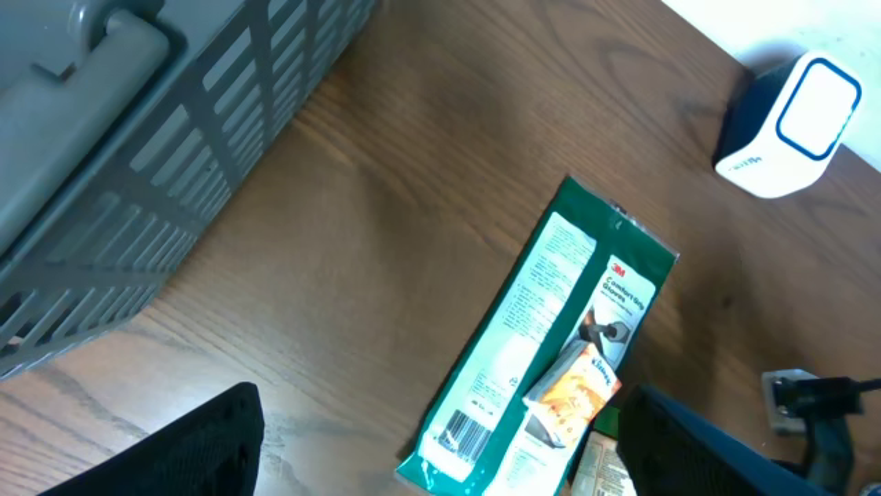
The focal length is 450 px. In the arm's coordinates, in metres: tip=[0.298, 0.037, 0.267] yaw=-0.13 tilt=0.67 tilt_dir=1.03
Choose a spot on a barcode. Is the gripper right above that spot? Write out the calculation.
Barcode: at (463, 440)
Where the gripper would land: (338, 339)
Error right in the image ≈ 0.101 m
Error up in the image ≈ -0.080 m
Image right, in the arm's axes = (cos(yaw), sin(yaw)) = (cos(-0.13), sin(-0.13)) = (0.992, -0.130)
Image up, in the arm's axes = (-sin(yaw), cos(yaw)) = (0.130, 0.992)
Move = error right × image right + error up × image up = 0.101 × (0.992, -0.130) + (-0.080) × (0.130, 0.992) = (0.090, -0.092) m
New position = tip + move = (0.298, 0.037) + (0.090, -0.092) = (0.388, -0.055) m
Distance to move = √(0.090² + (-0.092)²) = 0.129 m
Lined up (within 0.02 m)? 0.129 ≥ 0.02, so no
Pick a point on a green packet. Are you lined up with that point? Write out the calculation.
Green packet: at (592, 267)
Where the gripper would land: (338, 339)
Error right in the image ≈ 0.226 m
Error up in the image ≈ 0.065 m
Image right, in the arm's axes = (cos(yaw), sin(yaw)) = (cos(-0.13), sin(-0.13)) = (0.992, -0.130)
Image up, in the arm's axes = (-sin(yaw), cos(yaw)) = (0.130, 0.992)
Move = error right × image right + error up × image up = 0.226 × (0.992, -0.130) + 0.065 × (0.130, 0.992) = (0.233, 0.035) m
New position = tip + move = (0.298, 0.037) + (0.233, 0.035) = (0.531, 0.072) m
Distance to move = √(0.233² + 0.035²) = 0.236 m
Lined up (within 0.02 m)? 0.236 ≥ 0.02, so no
